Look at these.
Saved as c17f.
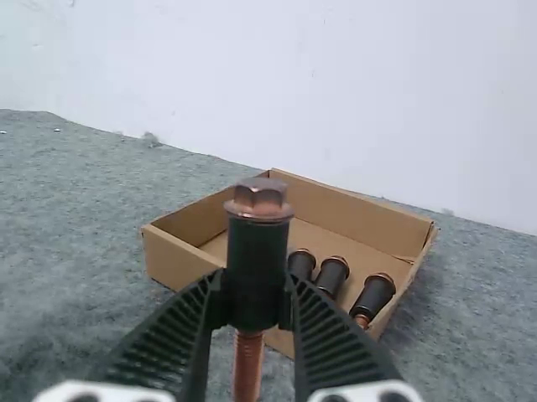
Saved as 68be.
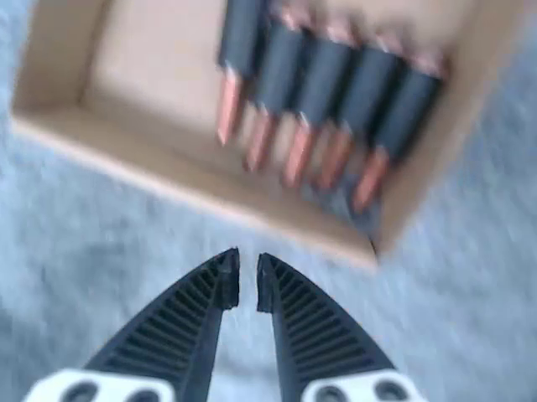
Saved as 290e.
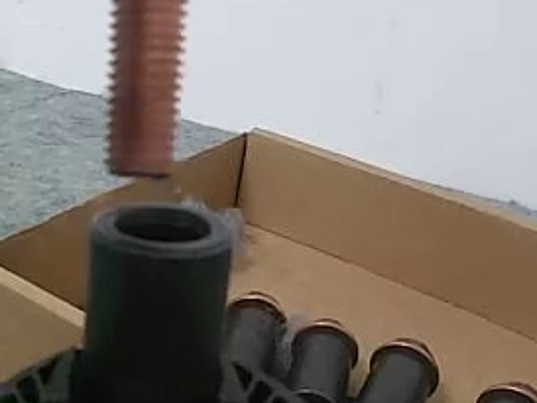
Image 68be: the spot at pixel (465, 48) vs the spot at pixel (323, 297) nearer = the spot at pixel (323, 297)
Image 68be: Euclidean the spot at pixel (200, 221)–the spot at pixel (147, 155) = 47 mm
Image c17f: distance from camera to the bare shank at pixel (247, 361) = 126 mm
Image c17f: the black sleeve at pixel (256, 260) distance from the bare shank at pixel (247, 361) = 40 mm
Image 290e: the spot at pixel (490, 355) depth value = 310 mm
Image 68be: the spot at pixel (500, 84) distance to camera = 176 mm
